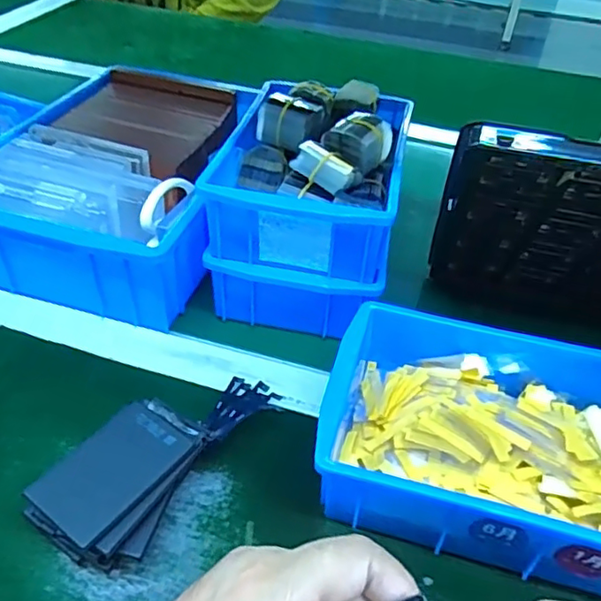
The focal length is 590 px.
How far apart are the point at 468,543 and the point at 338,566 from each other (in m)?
0.147

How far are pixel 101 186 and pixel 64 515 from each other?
267mm

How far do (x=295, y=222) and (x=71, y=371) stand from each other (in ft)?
0.616

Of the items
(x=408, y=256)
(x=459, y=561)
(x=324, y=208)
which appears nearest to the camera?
(x=459, y=561)

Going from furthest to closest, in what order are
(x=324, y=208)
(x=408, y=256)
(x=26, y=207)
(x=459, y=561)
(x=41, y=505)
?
(x=408, y=256), (x=26, y=207), (x=324, y=208), (x=459, y=561), (x=41, y=505)

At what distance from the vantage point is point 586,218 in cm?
34.9

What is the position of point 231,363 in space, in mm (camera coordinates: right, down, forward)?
(-51, 46, 431)

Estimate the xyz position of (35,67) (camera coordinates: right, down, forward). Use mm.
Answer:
(-426, -375, 946)

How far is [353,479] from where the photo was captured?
30.7 cm

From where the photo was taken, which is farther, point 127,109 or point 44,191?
point 127,109

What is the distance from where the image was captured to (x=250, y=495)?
0.356m

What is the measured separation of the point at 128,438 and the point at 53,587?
8.2 cm

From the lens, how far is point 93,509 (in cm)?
29.4

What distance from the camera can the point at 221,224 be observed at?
0.406m

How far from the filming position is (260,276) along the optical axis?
16.90 inches

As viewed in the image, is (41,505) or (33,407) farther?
(33,407)

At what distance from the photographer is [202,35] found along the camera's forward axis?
98.2cm

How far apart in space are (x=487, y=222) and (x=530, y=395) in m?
0.120

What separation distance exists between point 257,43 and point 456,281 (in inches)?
25.47

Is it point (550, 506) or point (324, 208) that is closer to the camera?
point (550, 506)

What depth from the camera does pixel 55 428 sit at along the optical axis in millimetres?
381

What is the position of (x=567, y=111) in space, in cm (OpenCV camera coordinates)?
(38.3, -27.0, 84.2)

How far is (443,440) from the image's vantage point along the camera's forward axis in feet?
1.144
